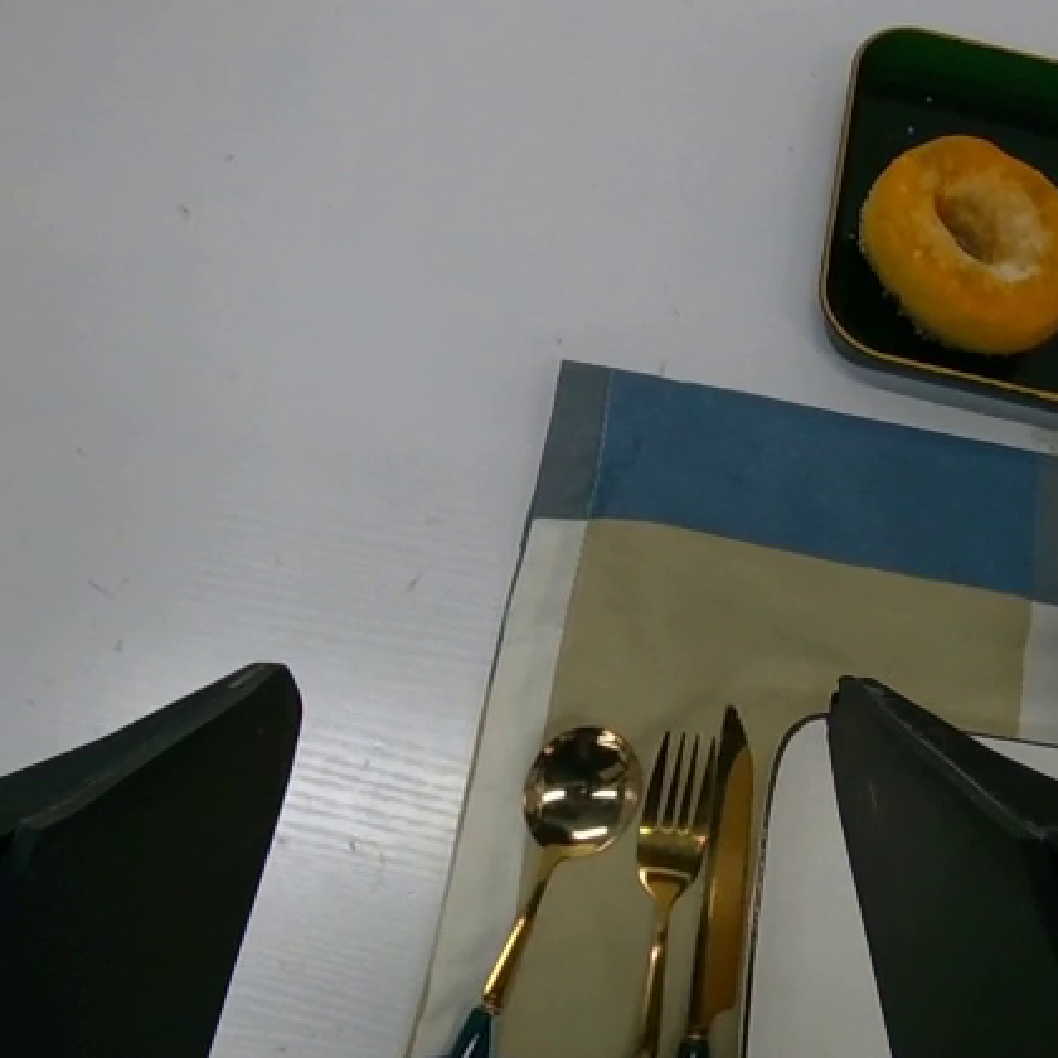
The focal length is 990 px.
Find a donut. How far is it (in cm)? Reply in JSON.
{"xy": [968, 235], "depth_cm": 41.8}
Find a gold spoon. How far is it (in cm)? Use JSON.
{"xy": [583, 782], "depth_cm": 34.5}
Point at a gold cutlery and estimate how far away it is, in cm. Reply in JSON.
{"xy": [673, 840], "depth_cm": 35.0}
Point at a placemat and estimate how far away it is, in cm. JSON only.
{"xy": [739, 550], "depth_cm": 37.9}
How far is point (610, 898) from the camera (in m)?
0.346
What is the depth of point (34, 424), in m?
0.385
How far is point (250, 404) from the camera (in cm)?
39.5
